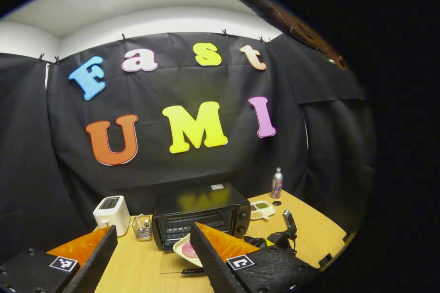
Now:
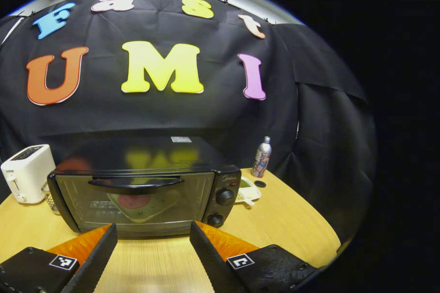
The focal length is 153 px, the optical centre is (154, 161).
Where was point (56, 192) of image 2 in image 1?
[156, 225]
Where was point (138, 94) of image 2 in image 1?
[182, 153]
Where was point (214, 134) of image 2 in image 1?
[240, 173]
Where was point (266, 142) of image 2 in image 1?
[278, 172]
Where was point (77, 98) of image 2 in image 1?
[137, 159]
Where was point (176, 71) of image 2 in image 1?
[206, 129]
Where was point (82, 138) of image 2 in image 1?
[146, 188]
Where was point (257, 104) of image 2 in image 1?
[270, 139]
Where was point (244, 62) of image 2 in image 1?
[254, 105]
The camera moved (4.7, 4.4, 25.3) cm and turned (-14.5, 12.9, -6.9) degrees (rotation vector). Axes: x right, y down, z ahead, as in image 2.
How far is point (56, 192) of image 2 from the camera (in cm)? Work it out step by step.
Match in image 1: (156, 225)
Lens distortion: too large to triangulate
Estimated depth ≈ 21.5 cm
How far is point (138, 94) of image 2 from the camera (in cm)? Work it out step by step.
Match in image 1: (182, 153)
Lens distortion: too large to triangulate
Estimated depth ≈ 52.7 cm
